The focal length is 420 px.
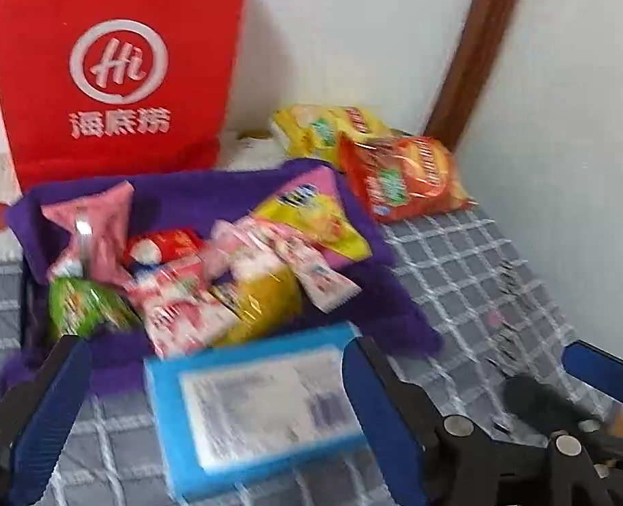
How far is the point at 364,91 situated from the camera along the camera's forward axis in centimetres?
63.8

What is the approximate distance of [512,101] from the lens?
633mm

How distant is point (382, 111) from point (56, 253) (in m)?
0.567

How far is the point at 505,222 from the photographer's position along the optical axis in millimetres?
706

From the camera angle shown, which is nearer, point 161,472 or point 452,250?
point 161,472

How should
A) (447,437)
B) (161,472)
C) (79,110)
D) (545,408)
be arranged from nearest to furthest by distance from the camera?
(447,437), (545,408), (161,472), (79,110)

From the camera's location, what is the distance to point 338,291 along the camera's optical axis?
1.097 ft

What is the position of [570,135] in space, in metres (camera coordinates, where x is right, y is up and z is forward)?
(0.424, 0.172, 0.554)

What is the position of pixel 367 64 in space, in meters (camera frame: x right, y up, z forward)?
(0.098, 0.286, 0.598)

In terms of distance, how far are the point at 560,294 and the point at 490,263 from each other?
0.738ft

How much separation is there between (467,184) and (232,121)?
46.8 cm

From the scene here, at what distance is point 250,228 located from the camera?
0.392 meters

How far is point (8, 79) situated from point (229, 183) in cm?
24.4

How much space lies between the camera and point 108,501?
222 millimetres

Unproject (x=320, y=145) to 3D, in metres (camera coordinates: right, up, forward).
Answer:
(0.014, 0.129, 0.496)

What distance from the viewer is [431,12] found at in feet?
1.884

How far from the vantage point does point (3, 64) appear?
0.247 meters

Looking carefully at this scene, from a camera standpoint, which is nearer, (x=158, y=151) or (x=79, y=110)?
(x=79, y=110)

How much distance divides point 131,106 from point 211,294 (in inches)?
7.47

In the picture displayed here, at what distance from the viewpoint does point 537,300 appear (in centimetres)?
49.8

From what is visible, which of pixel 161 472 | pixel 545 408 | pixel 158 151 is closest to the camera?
pixel 545 408

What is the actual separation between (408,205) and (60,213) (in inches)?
15.01

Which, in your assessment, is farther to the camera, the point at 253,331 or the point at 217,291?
the point at 217,291
